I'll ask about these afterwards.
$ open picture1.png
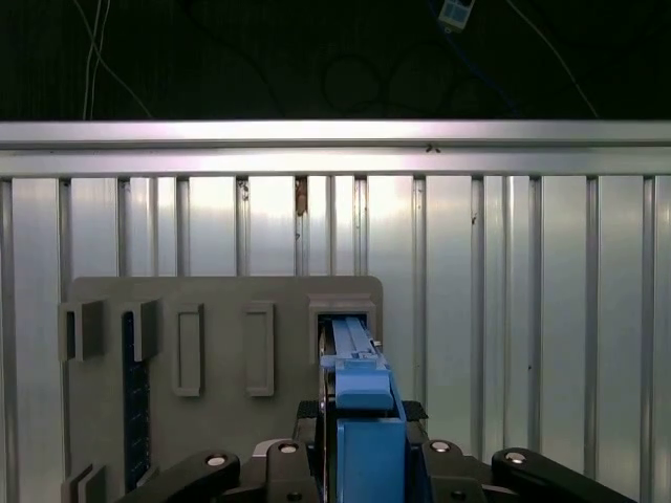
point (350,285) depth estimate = 0.275 m
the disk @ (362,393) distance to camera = 0.128 m
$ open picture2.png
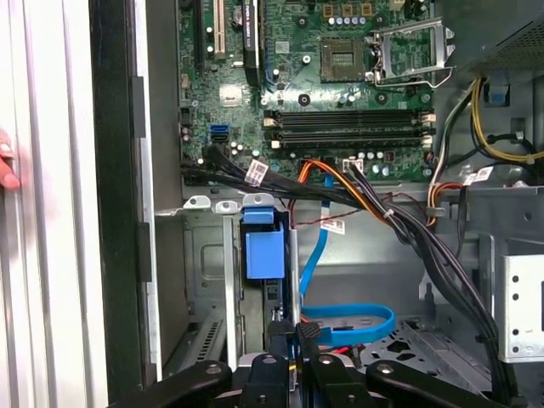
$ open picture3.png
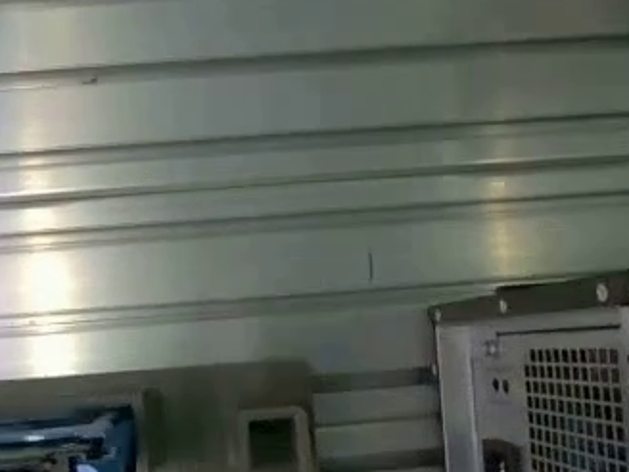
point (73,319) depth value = 0.353 m
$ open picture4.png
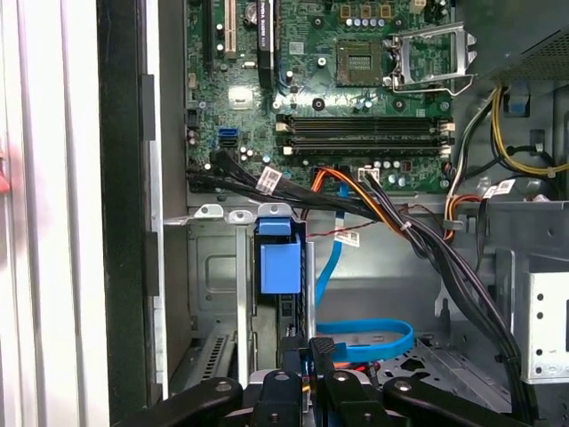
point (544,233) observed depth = 0.220 m
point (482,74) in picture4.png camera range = 0.294 m
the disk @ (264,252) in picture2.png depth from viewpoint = 0.190 m
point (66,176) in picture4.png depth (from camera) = 0.337 m
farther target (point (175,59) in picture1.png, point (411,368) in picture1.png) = point (175,59) in picture1.png
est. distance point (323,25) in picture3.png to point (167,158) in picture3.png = 0.102 m
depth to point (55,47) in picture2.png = 0.343 m
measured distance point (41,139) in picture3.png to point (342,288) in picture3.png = 0.164 m
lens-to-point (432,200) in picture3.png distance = 0.394 m
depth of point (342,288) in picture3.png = 0.379 m
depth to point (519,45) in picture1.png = 1.111 m
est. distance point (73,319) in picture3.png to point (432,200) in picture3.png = 0.185 m
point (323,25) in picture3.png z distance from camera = 0.397 m
